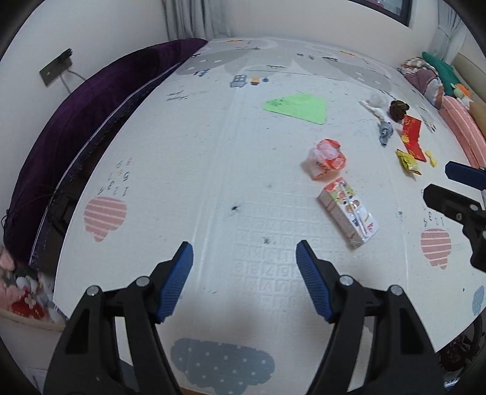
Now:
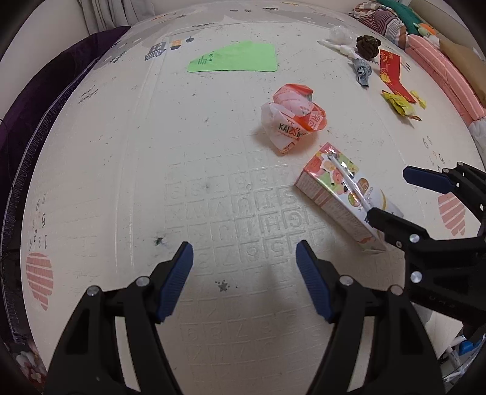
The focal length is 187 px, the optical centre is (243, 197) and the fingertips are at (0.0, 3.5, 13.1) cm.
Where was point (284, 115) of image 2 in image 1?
[320, 157]
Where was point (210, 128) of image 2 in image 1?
[275, 154]
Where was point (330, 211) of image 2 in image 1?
[334, 215]
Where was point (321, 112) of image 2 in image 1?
[343, 159]
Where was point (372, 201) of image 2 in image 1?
[359, 213]
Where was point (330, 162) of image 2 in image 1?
[339, 187]
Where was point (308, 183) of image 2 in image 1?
[325, 196]
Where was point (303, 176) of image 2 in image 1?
[323, 191]
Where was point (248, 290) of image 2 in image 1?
[280, 246]
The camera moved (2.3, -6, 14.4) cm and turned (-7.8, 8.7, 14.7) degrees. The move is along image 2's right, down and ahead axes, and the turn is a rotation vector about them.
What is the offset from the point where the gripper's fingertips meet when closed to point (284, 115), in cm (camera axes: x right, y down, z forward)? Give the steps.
Match in image 1: (320, 157)
Lens distortion: small
Without the rotation = (320, 157) rotated by (7.8, -8.7, -14.7) degrees = (276, 117)
Disparity in x = 276 - 284 = -8 px, too small to triangulate
Estimated depth ≈ 17.4 cm
Right of the camera ≈ 4.2 cm
Down from the camera ≈ -8.3 cm
Offset = (right, down, depth) - fingertips = (4.2, -8.3, 17.4) - (0.0, 3.5, 13.1) = (4.2, -11.8, 4.3) cm
If I closed now, would that point be between the fingertips? no
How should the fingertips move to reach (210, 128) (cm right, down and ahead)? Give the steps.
Match in image 1: (275, 154)
Lens distortion: too large to triangulate
Estimated depth ≈ 22.8 cm
Right of the camera ≈ -4.4 cm
Down from the camera ≈ -8.9 cm
Offset = (right, down, depth) - fingertips = (-4.4, -8.9, 22.8) - (0.0, 3.5, 13.1) = (-4.4, -12.4, 9.7) cm
If I closed now, would that point be between the fingertips? no
